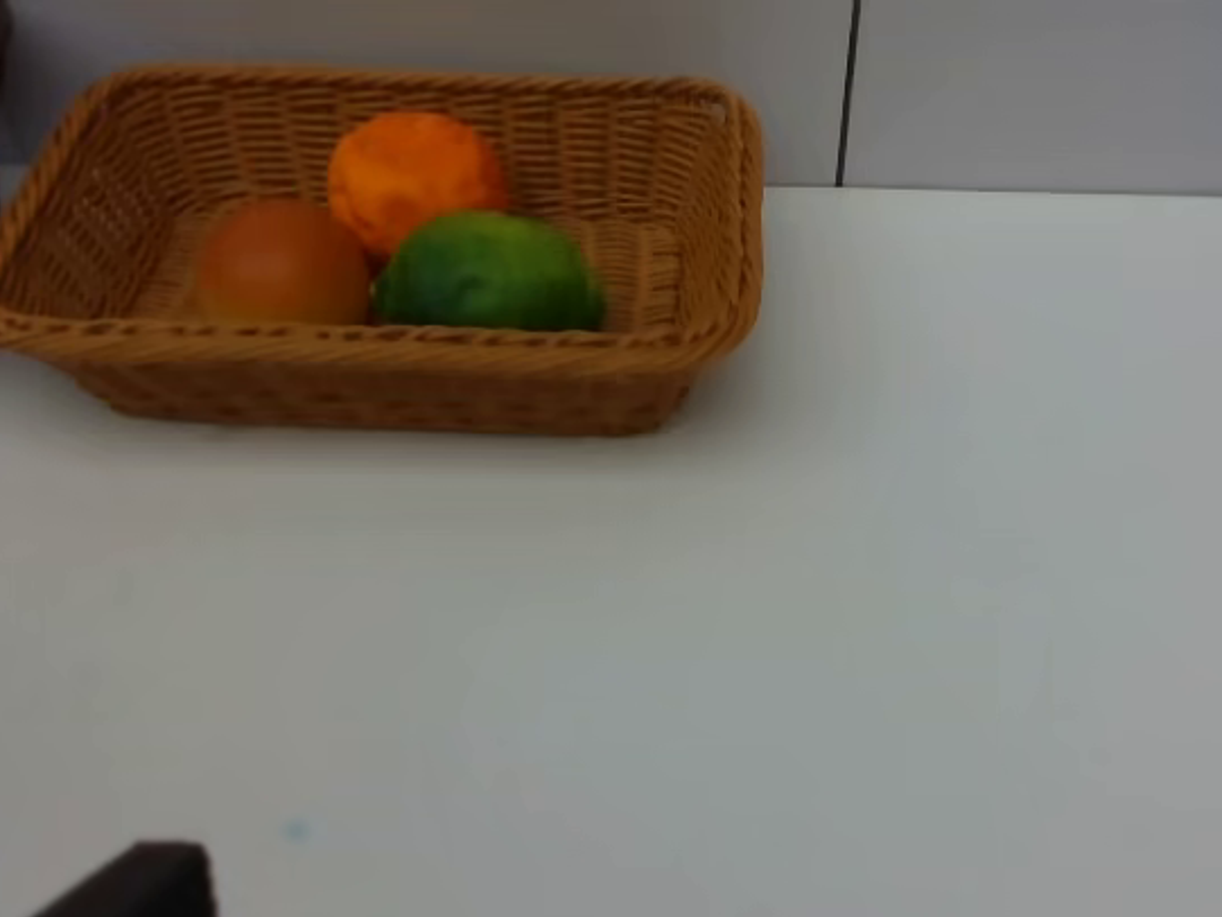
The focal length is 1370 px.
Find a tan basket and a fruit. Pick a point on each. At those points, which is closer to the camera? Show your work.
Tan basket: at (647, 168), depth ~ 63.5 cm
Fruit: at (479, 269), depth ~ 51.5 cm
Compare the depths: 51.5 < 63.5
Closer: fruit
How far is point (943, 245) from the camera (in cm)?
64.7
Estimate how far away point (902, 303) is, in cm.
61.7
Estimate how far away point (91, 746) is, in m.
0.45
